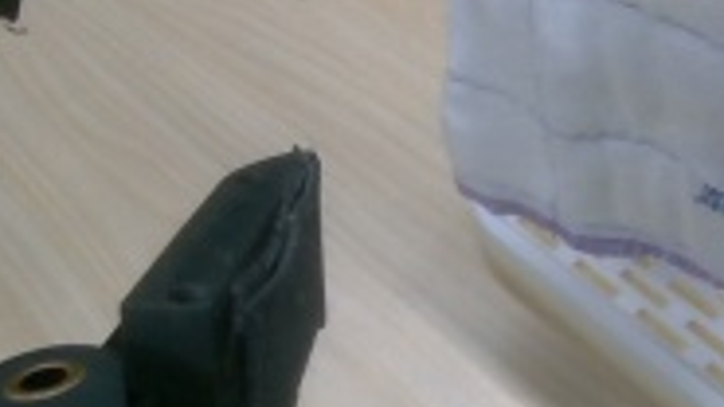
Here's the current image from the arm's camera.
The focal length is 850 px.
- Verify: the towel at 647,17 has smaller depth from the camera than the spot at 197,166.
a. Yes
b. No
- a
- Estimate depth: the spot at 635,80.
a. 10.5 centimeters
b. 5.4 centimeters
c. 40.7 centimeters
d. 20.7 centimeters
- d
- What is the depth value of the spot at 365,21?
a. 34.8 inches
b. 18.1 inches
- b
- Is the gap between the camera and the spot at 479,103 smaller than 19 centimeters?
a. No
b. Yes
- a
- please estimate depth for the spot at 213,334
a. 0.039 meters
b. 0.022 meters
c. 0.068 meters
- c
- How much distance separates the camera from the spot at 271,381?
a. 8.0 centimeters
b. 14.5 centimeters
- a
